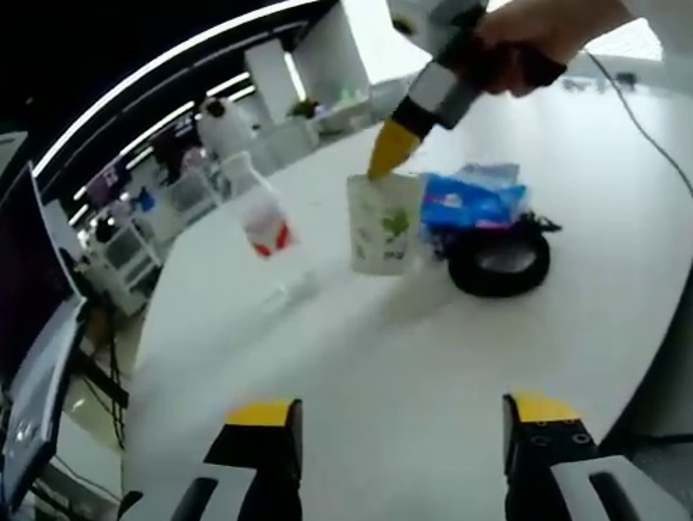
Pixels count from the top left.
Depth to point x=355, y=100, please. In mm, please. 3295 millimetres
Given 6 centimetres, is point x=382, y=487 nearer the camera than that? no
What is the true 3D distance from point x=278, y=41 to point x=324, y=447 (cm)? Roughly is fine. 634 centimetres
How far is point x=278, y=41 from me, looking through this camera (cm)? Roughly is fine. 455 centimetres
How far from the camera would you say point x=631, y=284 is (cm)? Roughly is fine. 17 centimetres
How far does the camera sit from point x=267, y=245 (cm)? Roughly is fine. 32 centimetres
